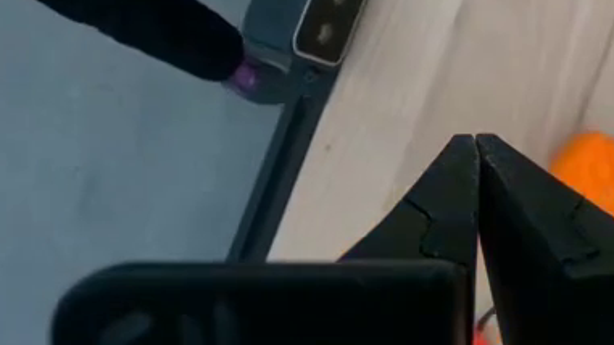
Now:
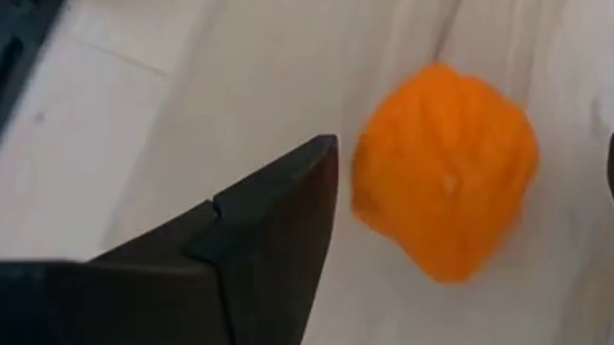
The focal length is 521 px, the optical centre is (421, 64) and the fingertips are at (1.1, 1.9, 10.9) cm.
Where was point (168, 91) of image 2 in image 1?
[412, 133]
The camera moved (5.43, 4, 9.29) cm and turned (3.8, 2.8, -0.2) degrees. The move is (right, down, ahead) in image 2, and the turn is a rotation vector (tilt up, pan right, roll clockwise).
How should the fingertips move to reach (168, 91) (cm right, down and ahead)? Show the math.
In image 1: (412, 133)
Lens distortion: small
With the camera's turn undone = (412, 133) rotated by (-3.8, -2.8, 0.2) degrees = (386, 169)
Parallax in x = 386 − 168 = 218 px
Pixels from centre = 386 − 421 = -35 px
Depth = (focal length × move right − pixels from centre × move ahead) ÷ parallax = (521 × 5.43 − (-35) × 9.29) ÷ 218 = (2829.03 − (-325.15)) ÷ 218 = 3154.18 ÷ 218 = 14.5 cm
Right of the camera = (x − centre x) × depth ÷ focal length = (168 − 421) × 14.5 ÷ 521 = -7.0 cm
Down from the camera = (y − centre y) × depth ÷ focal length = (91 − 64) × 14.5 ÷ 521 = 0.8 cm
From the fingertips = (right, down, depth) − fingertips = (-7.0, 0.8, 14.5) − (1.1, 1.9, 10.9) = (-8.1, -1.1, 3.6) cm
Is that point where the fingertips would close? no
